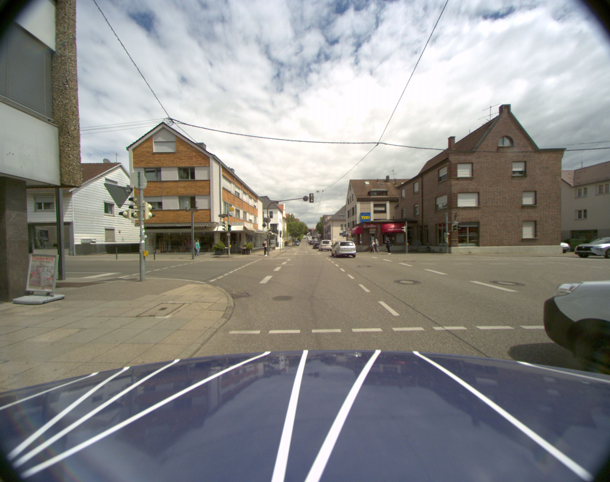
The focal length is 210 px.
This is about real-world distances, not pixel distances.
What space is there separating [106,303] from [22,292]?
1712 mm

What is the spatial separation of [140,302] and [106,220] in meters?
24.4

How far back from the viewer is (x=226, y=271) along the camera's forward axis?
37.0 ft

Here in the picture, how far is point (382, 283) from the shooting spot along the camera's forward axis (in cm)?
803

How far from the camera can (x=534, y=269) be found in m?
11.2

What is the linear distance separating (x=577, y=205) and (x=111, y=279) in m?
45.4

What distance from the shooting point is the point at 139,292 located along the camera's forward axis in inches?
258

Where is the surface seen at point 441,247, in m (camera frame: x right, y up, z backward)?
(14.69, -0.41, -23.23)

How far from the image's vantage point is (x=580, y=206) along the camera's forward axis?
1021 inches

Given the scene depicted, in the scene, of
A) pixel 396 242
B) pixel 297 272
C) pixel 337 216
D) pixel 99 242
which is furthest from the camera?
pixel 337 216

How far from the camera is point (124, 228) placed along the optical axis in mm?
24906

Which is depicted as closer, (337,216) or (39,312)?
(39,312)

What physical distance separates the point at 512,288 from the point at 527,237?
2100 centimetres

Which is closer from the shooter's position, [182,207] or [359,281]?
[359,281]

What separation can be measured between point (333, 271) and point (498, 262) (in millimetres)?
12059

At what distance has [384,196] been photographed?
43.7m

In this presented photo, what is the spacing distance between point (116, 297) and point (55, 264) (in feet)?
4.87

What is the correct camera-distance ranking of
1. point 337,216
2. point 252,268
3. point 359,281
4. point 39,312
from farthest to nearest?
point 337,216 → point 252,268 → point 359,281 → point 39,312

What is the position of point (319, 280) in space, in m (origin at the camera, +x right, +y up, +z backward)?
(0.52, -1.52, -8.75)

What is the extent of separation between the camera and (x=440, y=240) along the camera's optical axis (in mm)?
28165

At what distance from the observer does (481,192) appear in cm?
2108

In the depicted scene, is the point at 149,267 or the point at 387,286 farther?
the point at 149,267

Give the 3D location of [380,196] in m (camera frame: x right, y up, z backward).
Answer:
(15.13, 9.48, -43.76)
